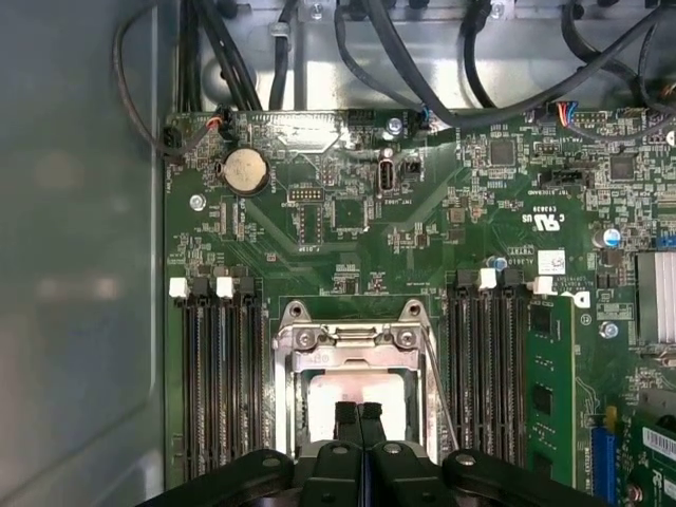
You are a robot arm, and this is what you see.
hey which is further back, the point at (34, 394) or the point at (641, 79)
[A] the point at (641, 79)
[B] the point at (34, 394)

A

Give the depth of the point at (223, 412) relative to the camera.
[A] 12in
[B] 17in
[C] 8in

C

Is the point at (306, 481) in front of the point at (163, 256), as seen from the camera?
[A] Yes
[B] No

A

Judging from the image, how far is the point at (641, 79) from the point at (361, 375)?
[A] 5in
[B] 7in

B

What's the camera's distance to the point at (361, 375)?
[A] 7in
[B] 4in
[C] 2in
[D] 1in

A

